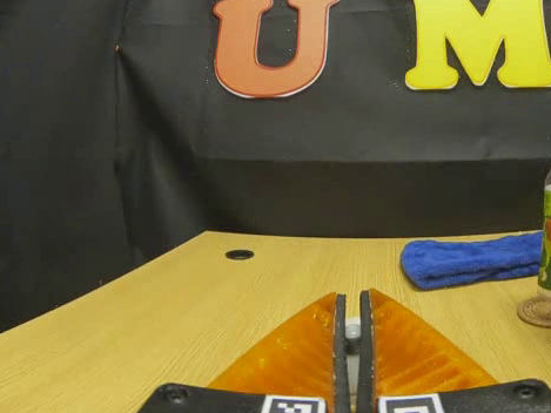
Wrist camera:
**Question:** Which is further off, the surface at (185, 290) or the surface at (341, 55)? Tell me briefly.
**Answer:** Looks like the surface at (341, 55).

**Question:** Distance of the surface at (185, 290) relative to the surface at (269, 248) (millimetres)? Tell me briefly.
**Answer:** approx 235 mm

**Question:** Which of the surface at (268, 161) and the surface at (529, 119) is the camera farther from? Tell me briefly.
**Answer:** My answer is the surface at (268, 161).

**Question:** Depth of the surface at (87, 82) from the viewer (millimetres)? Tell me briefly.
**Answer:** Approximately 776 mm.

